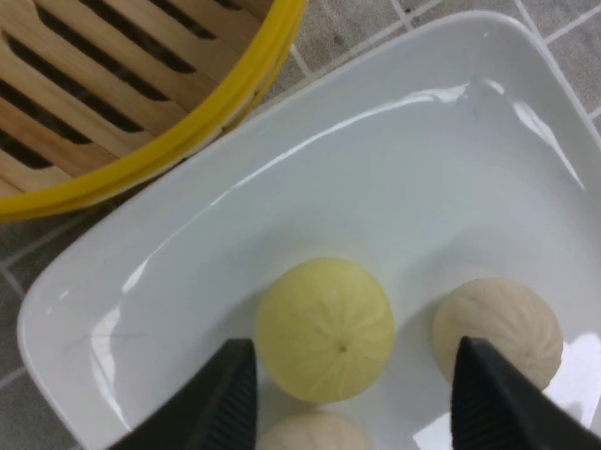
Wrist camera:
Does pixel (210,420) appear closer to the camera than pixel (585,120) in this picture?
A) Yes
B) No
A
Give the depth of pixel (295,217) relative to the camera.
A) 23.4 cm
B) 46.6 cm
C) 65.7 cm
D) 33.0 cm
A
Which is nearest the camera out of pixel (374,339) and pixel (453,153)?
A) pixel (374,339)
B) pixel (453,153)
A
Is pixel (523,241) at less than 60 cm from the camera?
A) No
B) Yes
B
